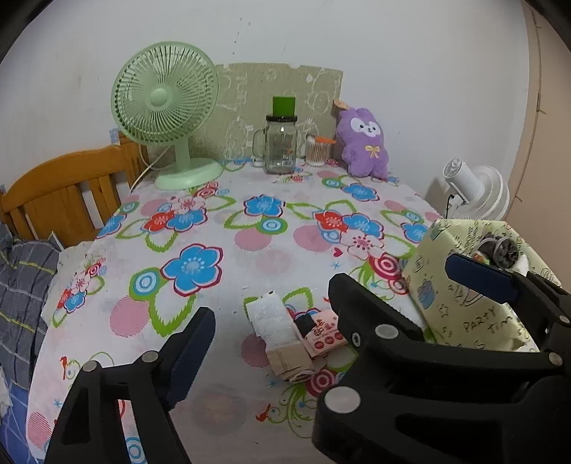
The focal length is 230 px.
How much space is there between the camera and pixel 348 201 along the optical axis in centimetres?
45.1

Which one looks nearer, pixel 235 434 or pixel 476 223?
pixel 235 434

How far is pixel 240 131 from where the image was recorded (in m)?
0.61

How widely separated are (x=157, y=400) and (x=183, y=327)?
181 mm

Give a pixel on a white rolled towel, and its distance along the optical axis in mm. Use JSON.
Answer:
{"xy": [269, 318], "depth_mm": 209}

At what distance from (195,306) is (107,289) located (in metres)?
0.14

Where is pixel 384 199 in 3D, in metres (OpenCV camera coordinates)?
(0.218, -0.074, 0.473)

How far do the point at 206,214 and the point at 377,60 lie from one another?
659 millimetres

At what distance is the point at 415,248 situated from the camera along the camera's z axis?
0.33m

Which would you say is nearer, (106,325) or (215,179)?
(106,325)

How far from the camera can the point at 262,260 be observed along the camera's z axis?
0.981 ft

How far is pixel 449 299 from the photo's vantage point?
7.07 inches

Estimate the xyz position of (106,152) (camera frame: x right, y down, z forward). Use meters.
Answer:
(-0.527, -0.249, 0.502)

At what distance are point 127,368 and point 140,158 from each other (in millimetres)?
661

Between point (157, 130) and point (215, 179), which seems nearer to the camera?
point (157, 130)

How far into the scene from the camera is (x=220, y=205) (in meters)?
0.42

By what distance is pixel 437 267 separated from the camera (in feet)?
0.66

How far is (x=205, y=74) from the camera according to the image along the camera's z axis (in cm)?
33.5
